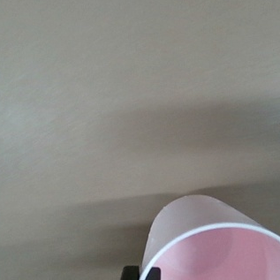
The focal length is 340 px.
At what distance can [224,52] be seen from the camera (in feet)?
0.720

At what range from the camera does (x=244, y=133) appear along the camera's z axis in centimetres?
22.2

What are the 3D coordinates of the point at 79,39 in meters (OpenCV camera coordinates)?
(-0.037, -0.062, 0.219)

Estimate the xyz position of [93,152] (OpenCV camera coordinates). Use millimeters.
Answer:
(-30, 8, 224)

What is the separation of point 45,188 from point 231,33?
155 millimetres

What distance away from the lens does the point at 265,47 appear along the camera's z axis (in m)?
0.219

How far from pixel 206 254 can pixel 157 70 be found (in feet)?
0.405

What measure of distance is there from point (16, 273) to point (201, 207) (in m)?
0.137

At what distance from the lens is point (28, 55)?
0.722 feet

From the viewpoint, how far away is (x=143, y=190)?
0.225m

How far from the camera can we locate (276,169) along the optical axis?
224 millimetres

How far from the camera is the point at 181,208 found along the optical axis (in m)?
0.189

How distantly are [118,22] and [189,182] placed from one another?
11.0 cm

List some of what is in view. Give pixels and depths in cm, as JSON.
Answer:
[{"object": "cup", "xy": [231, 277], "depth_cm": 20.0}]

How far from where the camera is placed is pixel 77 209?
226mm
